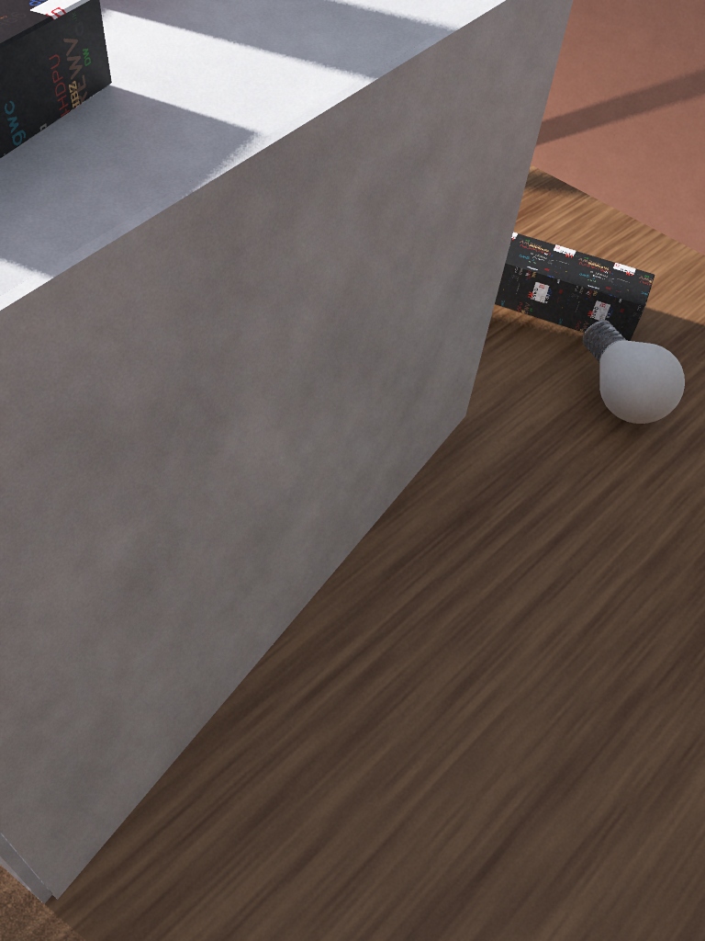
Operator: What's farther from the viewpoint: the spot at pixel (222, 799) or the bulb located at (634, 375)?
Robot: bulb located at (634, 375)
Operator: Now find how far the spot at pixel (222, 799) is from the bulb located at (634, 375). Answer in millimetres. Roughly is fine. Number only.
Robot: 387
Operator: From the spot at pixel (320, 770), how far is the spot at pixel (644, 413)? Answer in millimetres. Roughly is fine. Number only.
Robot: 337
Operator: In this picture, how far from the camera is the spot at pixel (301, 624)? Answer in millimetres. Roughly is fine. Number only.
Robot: 479
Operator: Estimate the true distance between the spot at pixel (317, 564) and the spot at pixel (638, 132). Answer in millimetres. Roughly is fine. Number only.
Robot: 2270
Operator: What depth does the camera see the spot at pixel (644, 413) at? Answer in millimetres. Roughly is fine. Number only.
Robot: 577
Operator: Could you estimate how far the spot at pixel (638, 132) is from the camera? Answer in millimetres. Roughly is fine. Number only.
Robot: 2314
